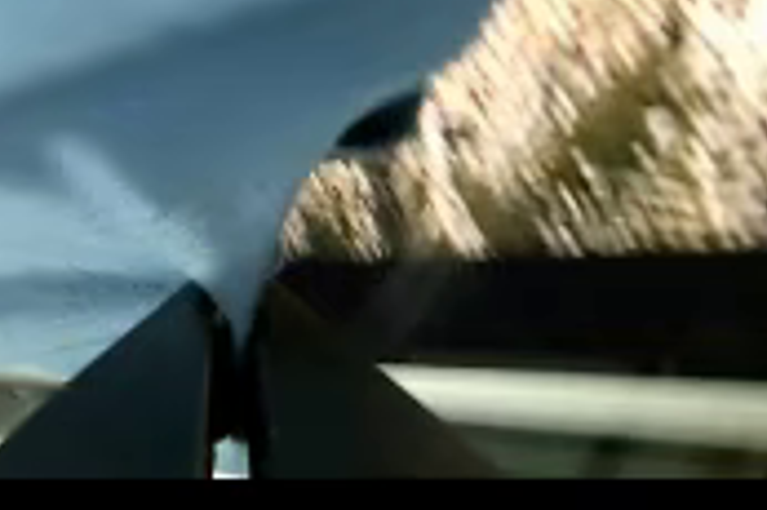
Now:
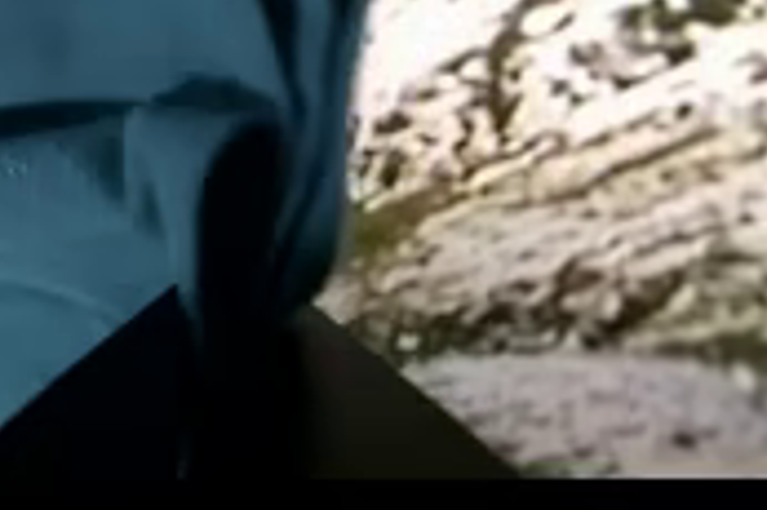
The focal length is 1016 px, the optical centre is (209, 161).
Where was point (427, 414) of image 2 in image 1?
on the gripper
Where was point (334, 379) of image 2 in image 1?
on the gripper
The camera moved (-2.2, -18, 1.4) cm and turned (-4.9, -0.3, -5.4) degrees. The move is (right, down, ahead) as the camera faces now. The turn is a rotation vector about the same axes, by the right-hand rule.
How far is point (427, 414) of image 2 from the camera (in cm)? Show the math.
Same point in image 1: it moves with the camera, so can't triangulate
Estimated depth ≈ 13.3 cm
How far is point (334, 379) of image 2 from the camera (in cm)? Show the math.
Same point in image 1: it moves with the camera, so can't triangulate
Estimated depth ≈ 14.5 cm
